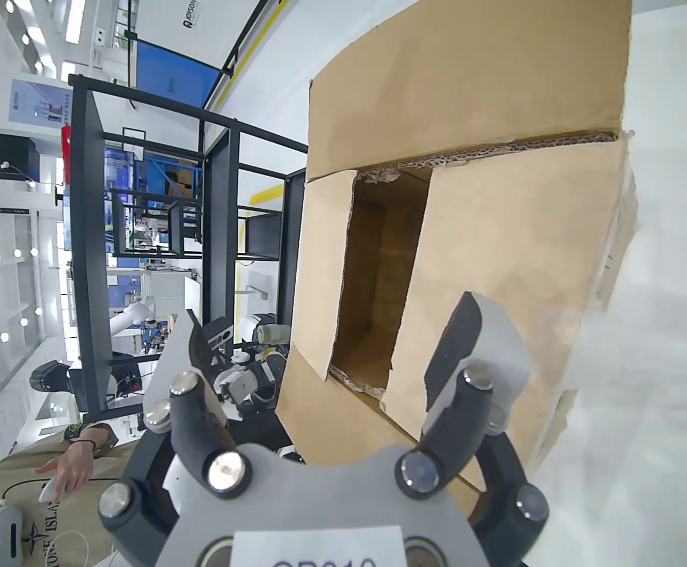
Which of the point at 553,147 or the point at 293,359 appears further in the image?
the point at 293,359

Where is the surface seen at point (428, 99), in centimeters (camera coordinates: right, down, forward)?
(7.4, -14.2, 19.3)

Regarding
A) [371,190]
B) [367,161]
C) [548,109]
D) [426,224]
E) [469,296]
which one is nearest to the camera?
[469,296]

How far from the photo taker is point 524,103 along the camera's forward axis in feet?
0.469

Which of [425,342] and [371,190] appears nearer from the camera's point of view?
[425,342]

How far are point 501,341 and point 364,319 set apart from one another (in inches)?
14.91

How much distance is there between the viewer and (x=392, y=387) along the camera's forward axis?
234 millimetres

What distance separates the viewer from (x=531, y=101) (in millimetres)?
140

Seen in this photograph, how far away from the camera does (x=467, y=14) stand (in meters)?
0.159

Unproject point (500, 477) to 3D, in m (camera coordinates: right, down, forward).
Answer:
(0.048, 0.055, 0.071)

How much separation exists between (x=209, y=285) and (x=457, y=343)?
3.088 feet

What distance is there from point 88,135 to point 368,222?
657mm

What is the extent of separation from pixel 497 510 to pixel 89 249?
0.811 m

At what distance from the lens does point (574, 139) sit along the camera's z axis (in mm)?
130

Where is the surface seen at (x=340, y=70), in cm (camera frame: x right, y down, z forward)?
(0.8, -23.1, 27.1)

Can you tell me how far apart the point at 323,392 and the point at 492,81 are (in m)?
0.322

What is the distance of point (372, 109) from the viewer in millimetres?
240

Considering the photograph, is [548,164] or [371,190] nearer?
[548,164]

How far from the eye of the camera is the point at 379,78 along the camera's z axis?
0.228 metres

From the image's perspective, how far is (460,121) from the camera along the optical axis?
175mm

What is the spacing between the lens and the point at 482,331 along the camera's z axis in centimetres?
7.9

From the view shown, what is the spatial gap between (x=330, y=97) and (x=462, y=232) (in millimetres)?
229

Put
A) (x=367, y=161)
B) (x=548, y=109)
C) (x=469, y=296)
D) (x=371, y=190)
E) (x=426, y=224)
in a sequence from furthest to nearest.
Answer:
(x=371, y=190) → (x=367, y=161) → (x=426, y=224) → (x=548, y=109) → (x=469, y=296)
